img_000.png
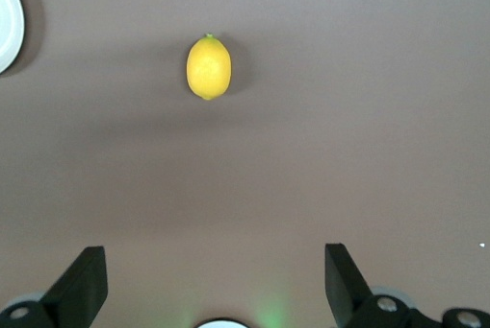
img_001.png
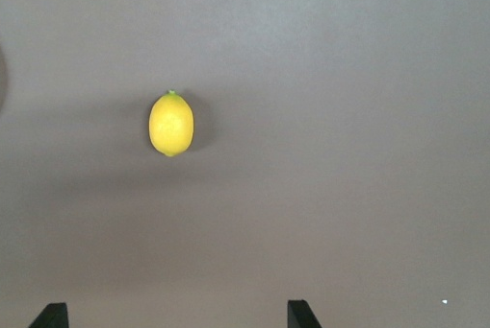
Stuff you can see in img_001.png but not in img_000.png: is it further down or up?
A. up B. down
A
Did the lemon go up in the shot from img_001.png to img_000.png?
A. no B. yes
B
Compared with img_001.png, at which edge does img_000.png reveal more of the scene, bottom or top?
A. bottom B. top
A
